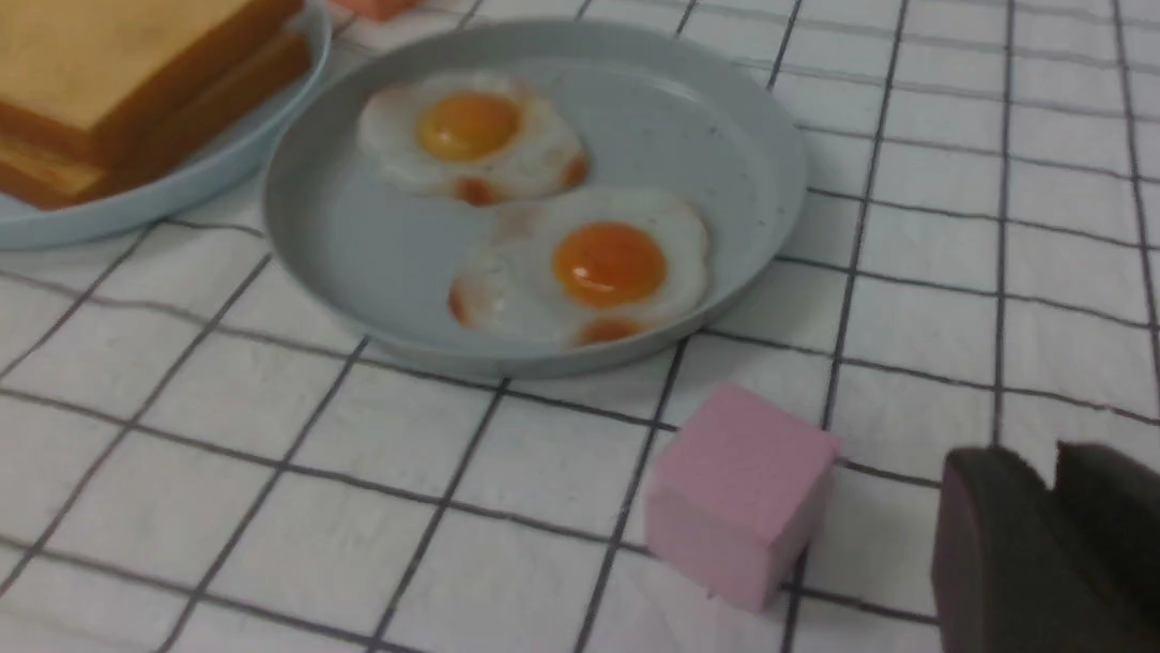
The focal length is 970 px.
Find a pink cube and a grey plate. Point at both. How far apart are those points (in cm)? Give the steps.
Pink cube: at (736, 499), depth ≈ 22.5 cm
Grey plate: at (689, 132), depth ≈ 37.9 cm
Difference in the image plane ≈ 11.0 cm
Depth difference = 37.9 - 22.5 = 15.4 cm
Straight-line distance = sqrt(difference in the image plane^2 + depth difference^2) = sqrt(11.0^2 + 15.4^2) = 18.9 cm
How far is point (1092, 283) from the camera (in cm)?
32.5
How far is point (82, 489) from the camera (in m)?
0.26
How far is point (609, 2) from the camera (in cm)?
45.2
